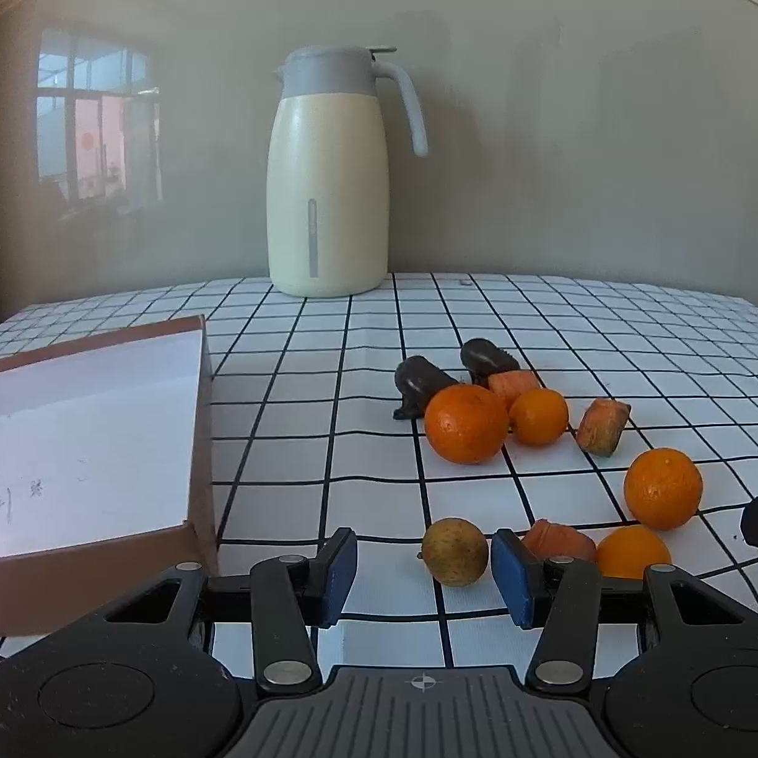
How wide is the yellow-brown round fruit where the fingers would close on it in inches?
1.1
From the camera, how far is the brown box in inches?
9.2
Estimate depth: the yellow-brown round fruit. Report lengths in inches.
6.3
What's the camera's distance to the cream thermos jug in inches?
15.4
